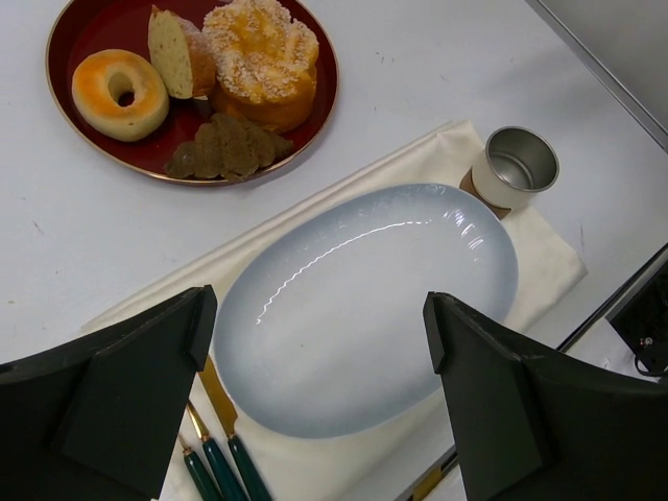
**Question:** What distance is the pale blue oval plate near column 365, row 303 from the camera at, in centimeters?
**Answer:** Approx. 40.2 cm

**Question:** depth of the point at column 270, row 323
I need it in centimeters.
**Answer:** Approx. 37.5 cm

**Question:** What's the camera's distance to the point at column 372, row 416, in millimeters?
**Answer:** Approx. 351 mm

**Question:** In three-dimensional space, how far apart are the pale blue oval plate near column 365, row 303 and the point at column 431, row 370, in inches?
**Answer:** Approx. 3.5 in

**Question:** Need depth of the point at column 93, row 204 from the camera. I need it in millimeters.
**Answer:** Approx. 389 mm

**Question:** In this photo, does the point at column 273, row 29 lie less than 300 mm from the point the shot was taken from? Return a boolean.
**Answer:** False

